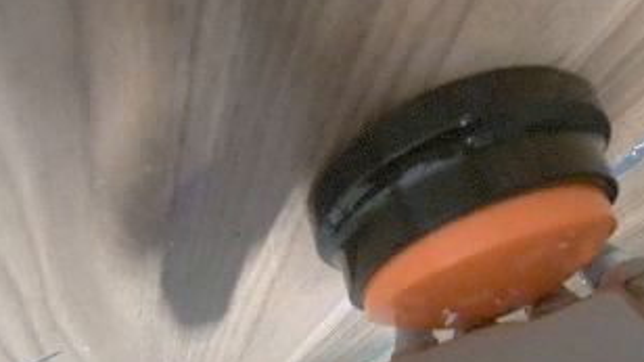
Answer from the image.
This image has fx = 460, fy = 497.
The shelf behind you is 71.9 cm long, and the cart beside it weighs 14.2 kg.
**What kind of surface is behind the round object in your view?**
A surface with wood grain is behind the round object.

**Which one's nearer, the surface at (132, 252) or the surface at (484, 153)?**
surface at (484, 153)

**How far into the scene is the point @ (475, 222), counting from the camera? (Unit: cm) Leave out the unit.**
8.4

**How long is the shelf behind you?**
71.9 cm

**Estimate the camera's range to the surface at (379, 114). (Unit: cm) Leave out the unit.**
10.2

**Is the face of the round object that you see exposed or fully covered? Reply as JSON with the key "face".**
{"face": "exposed"}

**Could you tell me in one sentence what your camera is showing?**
A round black object with an orange face is seen close up against a surface with wood grain, with a shadow to its left and part of a gripper at the lower right.

